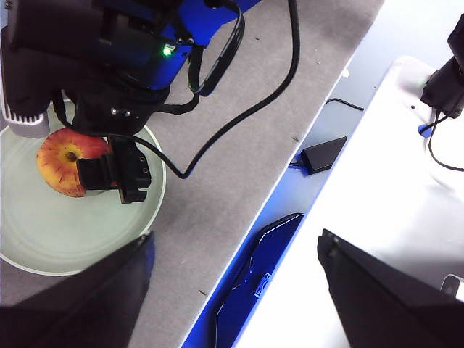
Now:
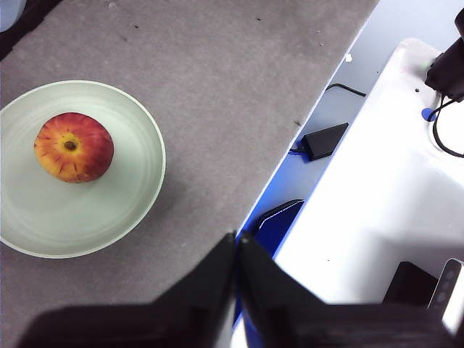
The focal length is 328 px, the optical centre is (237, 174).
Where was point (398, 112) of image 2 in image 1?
[395, 128]
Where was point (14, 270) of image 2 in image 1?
[14, 287]
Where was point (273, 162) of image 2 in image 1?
[272, 178]
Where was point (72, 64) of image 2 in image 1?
hidden
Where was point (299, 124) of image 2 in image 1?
[297, 140]
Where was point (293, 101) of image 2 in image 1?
[292, 117]
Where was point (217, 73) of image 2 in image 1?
[217, 91]
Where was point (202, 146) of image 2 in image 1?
[202, 162]
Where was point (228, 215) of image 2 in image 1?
[227, 231]
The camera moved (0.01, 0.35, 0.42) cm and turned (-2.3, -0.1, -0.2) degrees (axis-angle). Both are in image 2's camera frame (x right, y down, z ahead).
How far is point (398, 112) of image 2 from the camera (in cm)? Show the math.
In image 1: (395, 128)
Lens distortion: small
With the camera's turn undone = (395, 128) rotated by (2.3, 0.1, 0.2) degrees = (397, 115)
Shift in y = 115 − 112 = 3 px, too small to triangulate
Estimated depth ≈ 42.6 cm
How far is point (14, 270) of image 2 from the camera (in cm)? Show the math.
In image 1: (14, 287)
Lens distortion: small
With the camera's turn undone = (14, 287) rotated by (2.3, 0.1, 0.2) degrees = (17, 272)
Shift in x = 17 − 14 = 3 px, too small to triangulate
Estimated depth ≈ 34.4 cm
